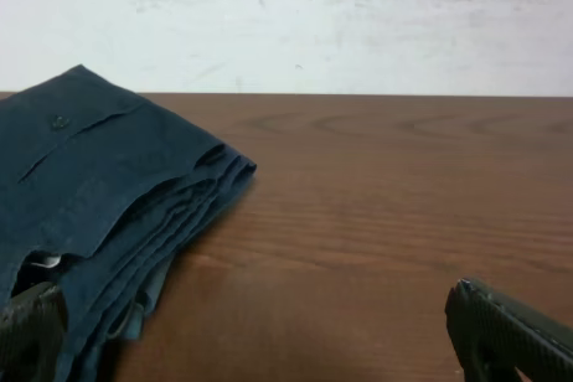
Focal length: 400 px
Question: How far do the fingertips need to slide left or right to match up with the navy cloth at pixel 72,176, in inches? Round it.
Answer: The TCP must translate sideways to align with the navy cloth at pixel 72,176, by 5 in to the left.

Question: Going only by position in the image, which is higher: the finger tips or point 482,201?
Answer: Point 482,201 is higher in the image.

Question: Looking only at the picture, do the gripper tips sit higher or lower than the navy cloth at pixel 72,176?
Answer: The gripper tips are lower in the picture.

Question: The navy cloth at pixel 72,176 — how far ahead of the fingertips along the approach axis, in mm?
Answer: Ignoring sideways offset, the navy cloth at pixel 72,176 is ahead of the fingertips along the tool axis by 181 mm.

